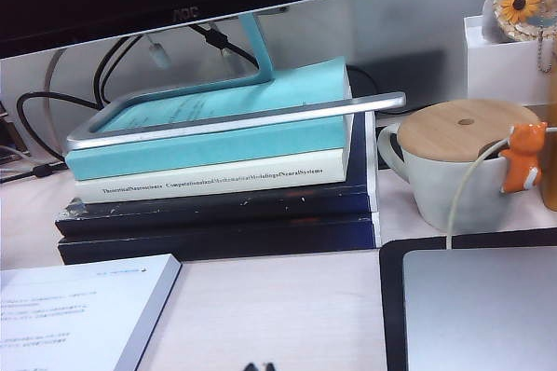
Point to the monitor stand. Answer: (234, 112)
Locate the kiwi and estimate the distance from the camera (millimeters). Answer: I don't see any kiwi in this image.
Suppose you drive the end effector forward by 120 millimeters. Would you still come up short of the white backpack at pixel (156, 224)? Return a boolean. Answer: There isn't a white backpack in this view.
Give a pixel on a lidded mug, and its distance along the optical axis in millimeters. Answer: (456, 168), 301 millimeters
